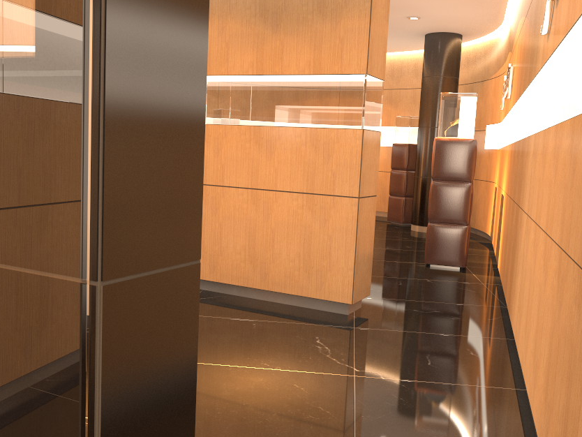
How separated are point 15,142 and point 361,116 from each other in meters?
3.68

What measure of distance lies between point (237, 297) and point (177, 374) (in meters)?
3.53

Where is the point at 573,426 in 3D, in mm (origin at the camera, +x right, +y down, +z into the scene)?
(861, 634, 1868)

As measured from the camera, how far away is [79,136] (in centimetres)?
136

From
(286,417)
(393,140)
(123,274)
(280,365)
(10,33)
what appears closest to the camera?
(10,33)

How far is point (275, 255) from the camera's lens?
199 inches

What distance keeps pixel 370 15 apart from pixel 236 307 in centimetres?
245

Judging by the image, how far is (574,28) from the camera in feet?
8.57

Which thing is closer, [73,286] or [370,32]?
[73,286]

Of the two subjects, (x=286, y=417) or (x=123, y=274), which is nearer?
(x=123, y=274)

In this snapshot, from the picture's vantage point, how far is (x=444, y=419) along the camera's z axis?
3.00m

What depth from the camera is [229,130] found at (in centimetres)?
517

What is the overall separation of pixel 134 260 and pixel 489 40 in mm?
10003

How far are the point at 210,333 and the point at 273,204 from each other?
1282mm

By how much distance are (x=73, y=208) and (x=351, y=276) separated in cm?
357

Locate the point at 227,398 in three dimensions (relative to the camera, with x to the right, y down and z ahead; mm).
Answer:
(-319, 913, 3122)

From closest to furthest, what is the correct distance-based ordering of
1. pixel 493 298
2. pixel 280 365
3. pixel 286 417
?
pixel 286 417, pixel 280 365, pixel 493 298

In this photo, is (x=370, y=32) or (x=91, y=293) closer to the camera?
(x=91, y=293)

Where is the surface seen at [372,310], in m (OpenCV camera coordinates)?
(0.67, 0.75, 5.03)

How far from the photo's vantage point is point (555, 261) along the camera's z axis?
8.39 ft

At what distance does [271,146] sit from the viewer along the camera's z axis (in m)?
5.00

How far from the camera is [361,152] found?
15.3ft

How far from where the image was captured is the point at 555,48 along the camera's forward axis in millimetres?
3198
